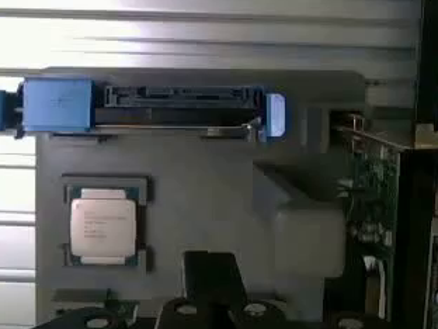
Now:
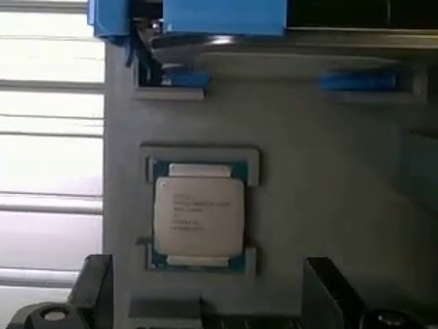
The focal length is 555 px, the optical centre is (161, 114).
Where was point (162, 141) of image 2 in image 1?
[77, 172]
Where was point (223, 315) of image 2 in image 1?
[123, 300]
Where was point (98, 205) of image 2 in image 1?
[33, 220]
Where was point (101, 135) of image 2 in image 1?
[35, 167]
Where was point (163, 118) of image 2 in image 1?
[79, 155]
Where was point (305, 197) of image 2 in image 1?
[184, 212]
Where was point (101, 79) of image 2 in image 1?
hidden
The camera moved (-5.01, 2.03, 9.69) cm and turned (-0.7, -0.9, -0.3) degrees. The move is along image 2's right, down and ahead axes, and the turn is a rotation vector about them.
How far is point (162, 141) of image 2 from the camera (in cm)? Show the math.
In image 1: (77, 172)
Lens distortion: small
With the camera's turn undone = (77, 172) rotated by (0.7, 0.9, 0.3) degrees = (86, 165)
Parallax in x = 86 - 162 = -76 px
Pixels from centre = 86 - 161 = -75 px
Depth = (focal length * move right - pixels from centre * move ahead) / parallax = (555 * (-5.01) - (-75) * 9.69) / (-76) = (-2780.55 - (-726.75)) / (-76) = -2053.8 / (-76) = 27.0 cm
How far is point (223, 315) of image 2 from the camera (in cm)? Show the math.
In image 1: (123, 300)
Lens distortion: small
With the camera's turn undone = (123, 300) rotated by (0.7, 0.9, 0.3) degrees = (131, 292)
Parallax in x = 131 - 223 = -92 px
Pixels from centre = 131 - 161 = -30 px
Depth = (focal length * move right - pixels from centre * move ahead) / parallax = (555 * (-5.01) - (-30) * 9.69) / (-92) = (-2780.55 - (-290.7)) / (-92) = -2489.85 / (-92) = 27.1 cm
